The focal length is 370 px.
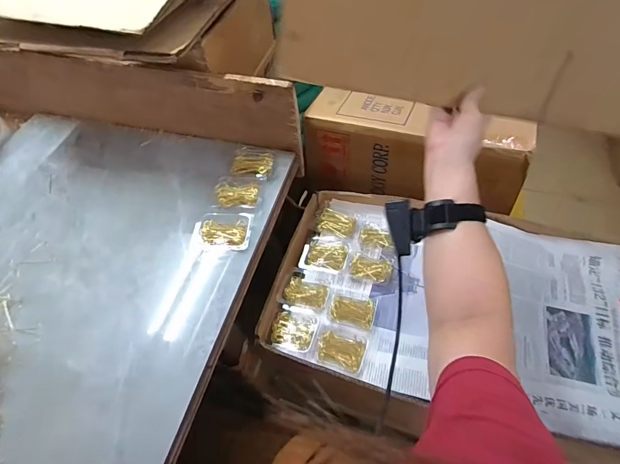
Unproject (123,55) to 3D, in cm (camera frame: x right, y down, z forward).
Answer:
(-27.5, -26.0, 55.4)

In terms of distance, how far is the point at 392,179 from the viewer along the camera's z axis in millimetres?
872

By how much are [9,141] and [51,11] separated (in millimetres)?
393

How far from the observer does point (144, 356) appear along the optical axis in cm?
50.0

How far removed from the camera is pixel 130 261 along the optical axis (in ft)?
1.971

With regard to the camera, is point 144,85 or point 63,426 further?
point 144,85

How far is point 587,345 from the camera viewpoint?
0.564 metres

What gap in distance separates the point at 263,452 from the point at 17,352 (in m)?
0.393

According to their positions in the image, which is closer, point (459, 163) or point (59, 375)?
point (459, 163)

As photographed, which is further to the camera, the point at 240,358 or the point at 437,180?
the point at 240,358

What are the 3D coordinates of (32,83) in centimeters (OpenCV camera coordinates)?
(-58.4, -31.3, 79.1)

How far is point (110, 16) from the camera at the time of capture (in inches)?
20.77

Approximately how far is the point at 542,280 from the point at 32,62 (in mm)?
1038

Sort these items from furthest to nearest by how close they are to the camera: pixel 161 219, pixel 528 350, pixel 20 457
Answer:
1. pixel 161 219
2. pixel 528 350
3. pixel 20 457

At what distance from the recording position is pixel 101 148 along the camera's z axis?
0.771 m

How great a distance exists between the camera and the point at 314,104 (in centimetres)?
86.9

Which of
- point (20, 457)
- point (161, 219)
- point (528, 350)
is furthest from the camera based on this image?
point (161, 219)

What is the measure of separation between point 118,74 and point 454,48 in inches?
23.54

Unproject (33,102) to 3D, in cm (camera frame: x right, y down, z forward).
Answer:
(-62.2, -29.0, 84.3)

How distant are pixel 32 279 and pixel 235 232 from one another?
0.332m

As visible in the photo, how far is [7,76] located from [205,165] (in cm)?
47.0

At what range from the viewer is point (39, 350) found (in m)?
0.519

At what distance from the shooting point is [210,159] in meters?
0.720
